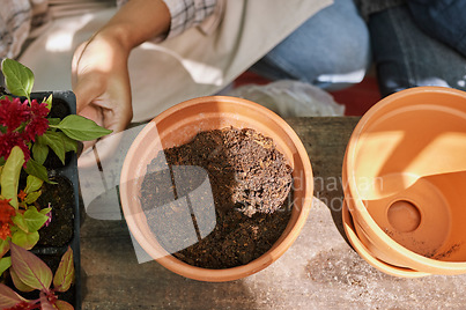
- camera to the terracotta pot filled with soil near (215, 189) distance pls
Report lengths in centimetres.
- about 47.2 centimetres
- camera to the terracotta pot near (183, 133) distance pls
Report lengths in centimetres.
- about 49.2 centimetres
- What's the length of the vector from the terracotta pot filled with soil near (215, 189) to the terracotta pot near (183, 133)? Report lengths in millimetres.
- about 68 millimetres
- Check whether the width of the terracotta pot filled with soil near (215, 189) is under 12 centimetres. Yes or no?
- no
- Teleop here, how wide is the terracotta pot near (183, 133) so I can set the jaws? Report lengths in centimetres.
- about 18.5 centimetres
